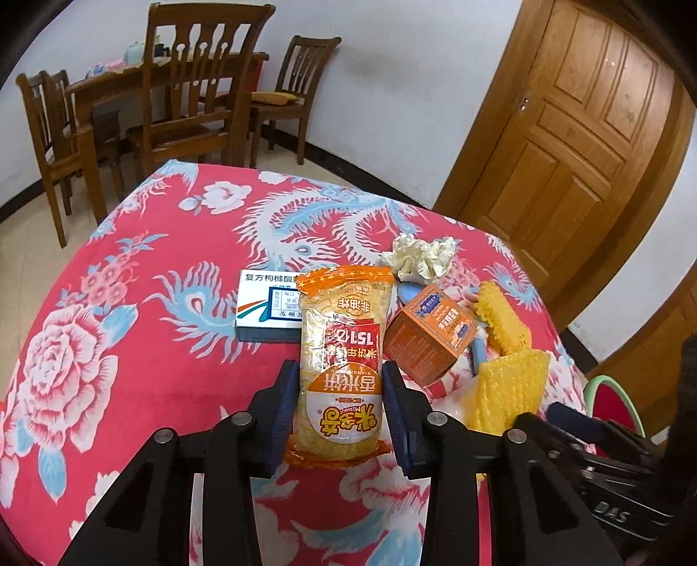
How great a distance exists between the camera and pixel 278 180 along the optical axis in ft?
1.05

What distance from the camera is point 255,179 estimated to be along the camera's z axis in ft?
1.01

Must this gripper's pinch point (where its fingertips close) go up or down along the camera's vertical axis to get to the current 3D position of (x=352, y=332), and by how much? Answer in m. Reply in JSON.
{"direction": "up", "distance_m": 0.019}

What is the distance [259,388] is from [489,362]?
0.14 m

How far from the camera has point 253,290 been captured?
0.17 metres

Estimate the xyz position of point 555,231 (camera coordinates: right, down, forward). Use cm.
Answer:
(116.0, -36.3, 109.2)

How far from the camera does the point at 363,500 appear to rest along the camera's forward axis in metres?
0.12

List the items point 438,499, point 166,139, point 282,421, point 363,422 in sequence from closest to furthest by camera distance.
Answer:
point 438,499 → point 282,421 → point 363,422 → point 166,139

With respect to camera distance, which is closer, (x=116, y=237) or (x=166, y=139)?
(x=116, y=237)

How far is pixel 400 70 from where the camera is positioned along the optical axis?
1012mm

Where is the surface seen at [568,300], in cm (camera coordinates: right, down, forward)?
(118.0, 1.1, 103.7)

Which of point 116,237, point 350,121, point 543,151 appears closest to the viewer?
point 116,237

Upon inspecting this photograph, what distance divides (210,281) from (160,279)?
0.04 meters

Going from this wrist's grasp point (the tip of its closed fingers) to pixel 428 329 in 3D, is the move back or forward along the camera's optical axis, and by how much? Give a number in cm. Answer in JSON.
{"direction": "forward", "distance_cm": 2.6}

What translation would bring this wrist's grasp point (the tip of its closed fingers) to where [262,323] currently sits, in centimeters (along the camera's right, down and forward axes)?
(-4.9, -1.9, 2.9)

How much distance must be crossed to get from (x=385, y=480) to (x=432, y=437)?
0.293 ft

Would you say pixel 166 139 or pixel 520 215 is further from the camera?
pixel 520 215

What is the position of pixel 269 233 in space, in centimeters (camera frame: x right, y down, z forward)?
(-7.0, -6.2, 24.6)

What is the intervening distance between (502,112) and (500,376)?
4.580ft

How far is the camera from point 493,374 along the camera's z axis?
125 millimetres

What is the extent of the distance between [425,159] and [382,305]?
1381 mm

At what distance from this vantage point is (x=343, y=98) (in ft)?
4.27

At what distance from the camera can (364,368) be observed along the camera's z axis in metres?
0.11

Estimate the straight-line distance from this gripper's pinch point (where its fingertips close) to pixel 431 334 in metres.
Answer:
0.06

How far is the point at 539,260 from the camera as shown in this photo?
1.23m

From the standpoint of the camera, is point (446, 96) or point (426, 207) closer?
point (446, 96)

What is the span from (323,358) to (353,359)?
13mm
